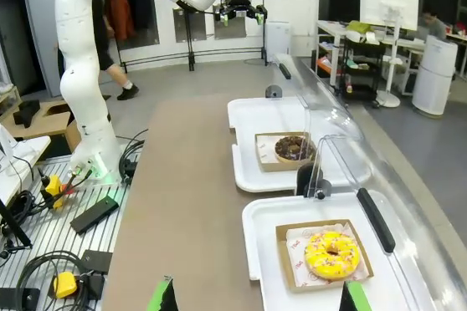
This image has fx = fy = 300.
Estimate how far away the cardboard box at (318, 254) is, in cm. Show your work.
Actual span ≈ 14.7 cm
Edge pixels: (280, 260), (364, 249)
Span in pixels = √((364 − 280)² + (260 − 249)²) = 85 px
Depth = focal length × actual span / span in pixels = 300 × 14.7 / 85 = 51.9 cm
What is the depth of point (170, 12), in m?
3.478
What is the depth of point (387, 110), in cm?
290.8
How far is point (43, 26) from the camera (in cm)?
293.1
